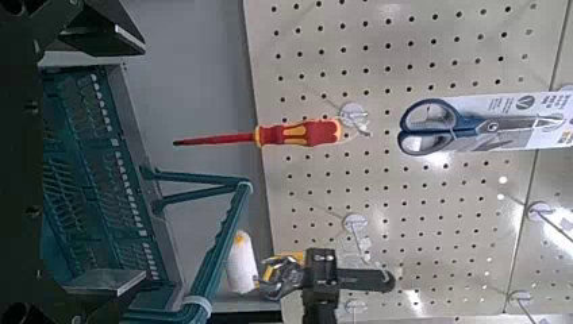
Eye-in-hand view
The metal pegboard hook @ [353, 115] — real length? Roughly 44 mm
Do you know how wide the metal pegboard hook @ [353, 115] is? Roughly 32 mm
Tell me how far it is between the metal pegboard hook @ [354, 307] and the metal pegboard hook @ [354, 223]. Roughly 173 mm
